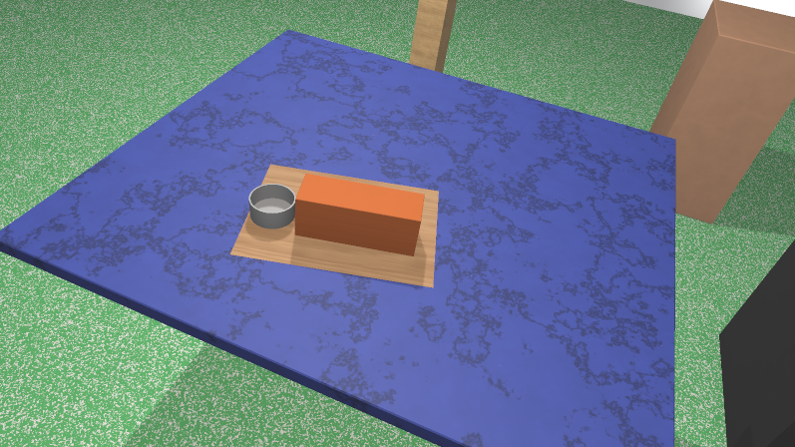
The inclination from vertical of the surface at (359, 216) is 1°.
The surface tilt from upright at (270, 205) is 90°.
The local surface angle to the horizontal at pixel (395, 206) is 0°.
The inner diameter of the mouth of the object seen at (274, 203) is 8.0 cm.
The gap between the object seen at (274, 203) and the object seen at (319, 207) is 1.1 cm.
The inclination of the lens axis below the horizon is 41°.
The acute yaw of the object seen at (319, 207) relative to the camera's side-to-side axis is 7°.
